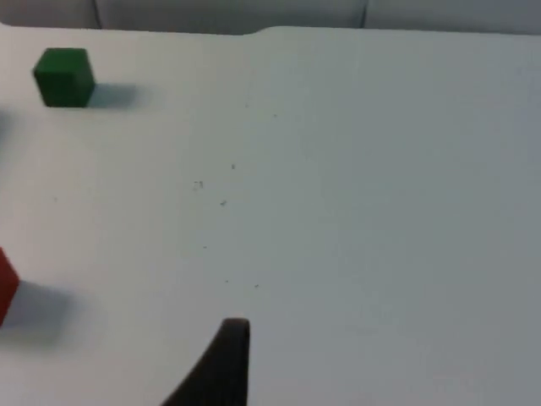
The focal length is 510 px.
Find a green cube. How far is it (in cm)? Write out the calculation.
Location: (62, 76)
Edges: (35, 77), (94, 77)
Size in pixels = 94 − 35 = 59 px
Real size ≈ 6.9 cm
Depth = focal length × real size ÷ size in pixels = 510 × 6.9 ÷ 59 = 59.6 cm
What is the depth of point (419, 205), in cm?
53.0
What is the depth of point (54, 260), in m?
0.484
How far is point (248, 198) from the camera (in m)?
0.537
